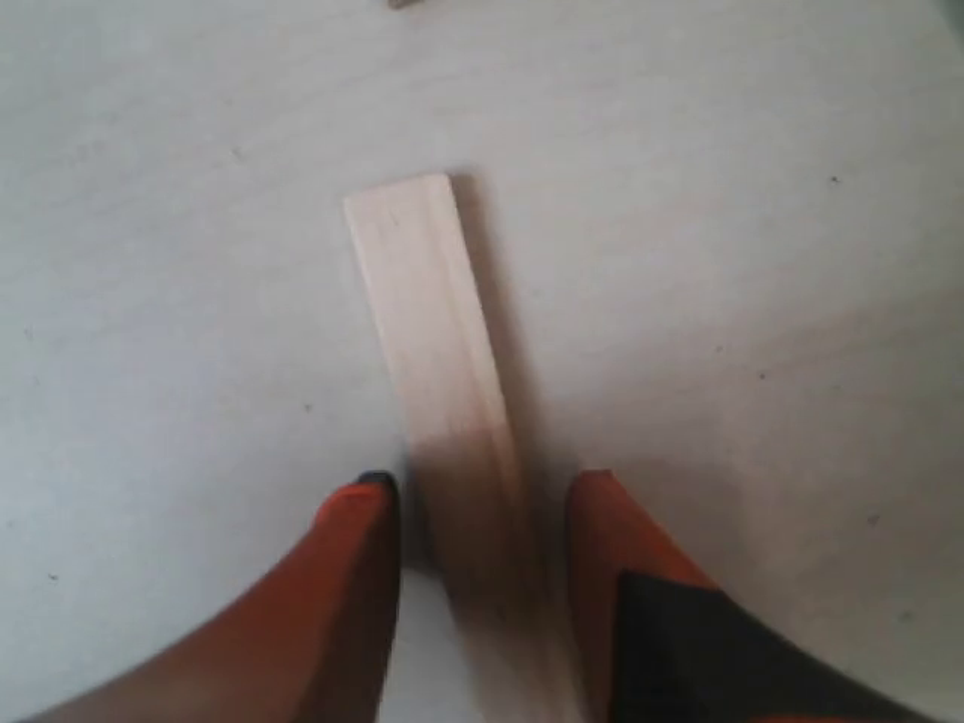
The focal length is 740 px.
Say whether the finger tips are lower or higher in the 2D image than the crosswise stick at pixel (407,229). lower
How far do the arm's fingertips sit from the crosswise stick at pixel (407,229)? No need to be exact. about 0.05 meters
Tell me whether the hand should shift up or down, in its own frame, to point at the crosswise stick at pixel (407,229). up
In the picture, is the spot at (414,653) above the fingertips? no
